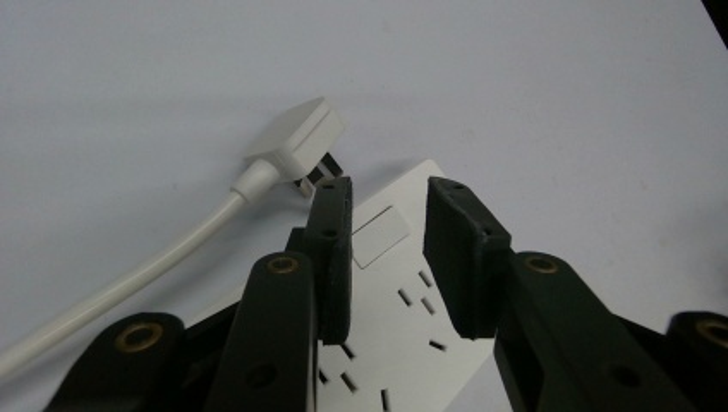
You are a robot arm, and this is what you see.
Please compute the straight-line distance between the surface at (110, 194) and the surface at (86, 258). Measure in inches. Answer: 1.0 in
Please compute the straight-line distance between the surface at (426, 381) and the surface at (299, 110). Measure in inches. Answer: 4.8 in
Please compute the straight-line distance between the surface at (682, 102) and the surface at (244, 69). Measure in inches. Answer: 14.8 in
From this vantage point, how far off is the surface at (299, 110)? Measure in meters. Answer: 0.162 m
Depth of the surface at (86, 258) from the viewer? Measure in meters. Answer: 0.137 m
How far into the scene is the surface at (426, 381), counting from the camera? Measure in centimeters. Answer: 14.4 cm
